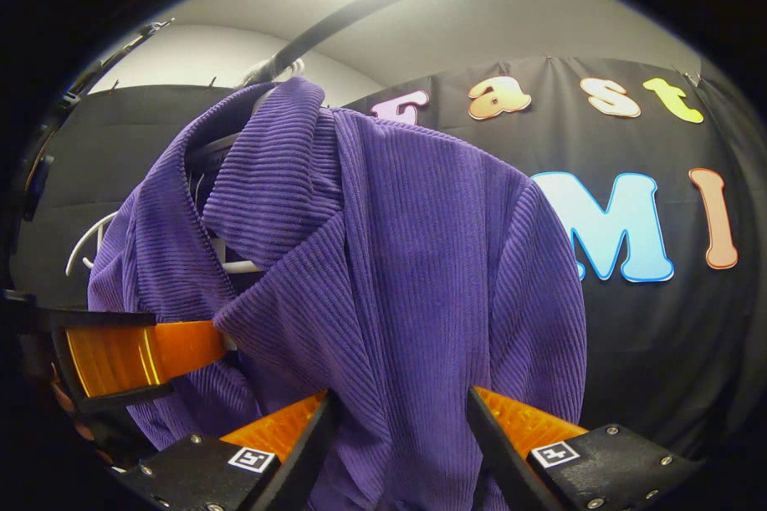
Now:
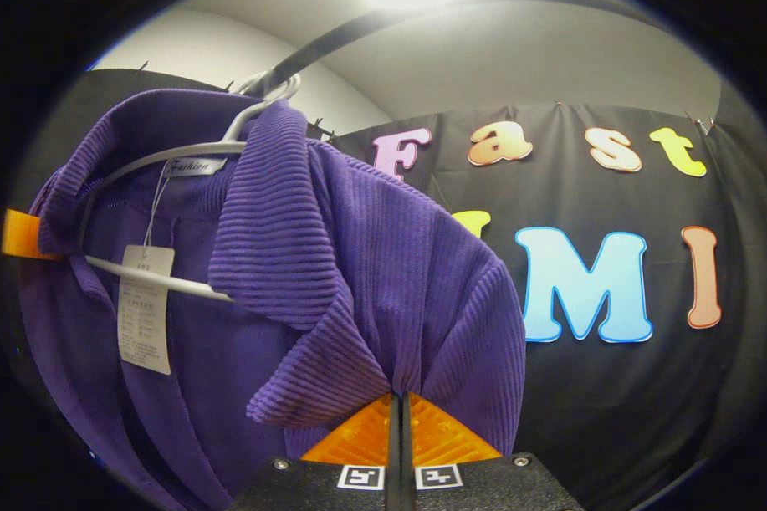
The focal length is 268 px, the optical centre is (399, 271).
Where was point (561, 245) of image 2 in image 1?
[574, 188]
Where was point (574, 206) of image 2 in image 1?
[581, 150]
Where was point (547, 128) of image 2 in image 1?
[542, 80]
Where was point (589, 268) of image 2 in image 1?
[604, 209]
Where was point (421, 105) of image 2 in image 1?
[412, 71]
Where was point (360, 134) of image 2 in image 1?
[357, 104]
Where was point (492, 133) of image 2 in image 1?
[488, 88]
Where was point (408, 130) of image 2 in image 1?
[404, 95]
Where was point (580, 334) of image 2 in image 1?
[604, 274]
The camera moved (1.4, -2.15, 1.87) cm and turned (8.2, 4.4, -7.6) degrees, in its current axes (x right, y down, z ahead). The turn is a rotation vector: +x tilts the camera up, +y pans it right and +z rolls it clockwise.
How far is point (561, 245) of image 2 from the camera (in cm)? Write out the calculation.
Match in image 1: (574, 188)
Lens distortion: too large to triangulate
Estimated depth ≈ 58.9 cm
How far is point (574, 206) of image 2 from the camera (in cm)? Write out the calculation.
Match in image 1: (581, 150)
Lens distortion: too large to triangulate
Estimated depth ≈ 62.5 cm
